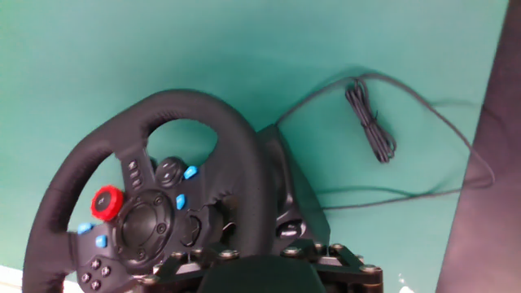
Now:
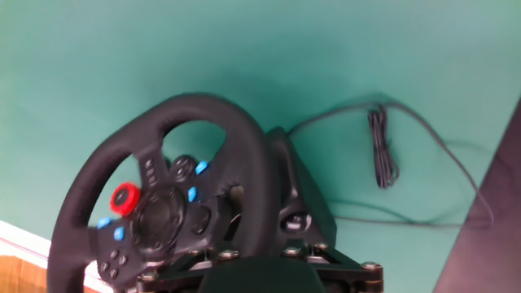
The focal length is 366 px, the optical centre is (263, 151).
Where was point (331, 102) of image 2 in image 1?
[308, 84]
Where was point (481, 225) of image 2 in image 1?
[482, 185]
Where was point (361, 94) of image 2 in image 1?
[337, 71]
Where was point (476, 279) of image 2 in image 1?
[487, 239]
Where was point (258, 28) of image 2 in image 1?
[220, 22]
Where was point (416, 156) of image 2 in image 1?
[404, 125]
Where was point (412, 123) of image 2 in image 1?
[394, 91]
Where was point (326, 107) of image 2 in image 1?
[304, 91]
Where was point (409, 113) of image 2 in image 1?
[390, 82]
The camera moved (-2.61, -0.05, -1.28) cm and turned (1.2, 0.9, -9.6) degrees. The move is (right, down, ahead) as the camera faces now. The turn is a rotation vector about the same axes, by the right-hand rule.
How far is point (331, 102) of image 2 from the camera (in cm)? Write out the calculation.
Match in image 1: (308, 84)
Lens distortion: small
With the camera's turn undone = (308, 84) rotated by (-1.2, -0.9, 9.6) degrees = (312, 100)
Disparity in x = 312 - 331 = -19 px
Pixels from centre = 312 - 263 = 49 px
Depth = (focal length * move right - pixels from centre * move ahead) / disparity = (366 * (-2.61) - 49 * (-1.28)) / (-19) = (-955.26 - (-62.72)) / (-19) = -892.54 / (-19) = 47.0 cm
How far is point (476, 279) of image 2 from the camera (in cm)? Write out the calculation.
Match in image 1: (487, 239)
Lens distortion: small
With the camera's turn undone = (487, 239) rotated by (-1.2, -0.9, 9.6) degrees = (462, 282)
Disparity in x = 462 - 476 = -14 px
Pixels from centre = 462 - 263 = 199 px
Depth = (focal length * move right - pixels from centre * move ahead) / disparity = (366 * (-2.61) - 199 * (-1.28)) / (-14) = (-955.26 - (-254.72)) / (-14) = -700.54 / (-14) = 50.0 cm
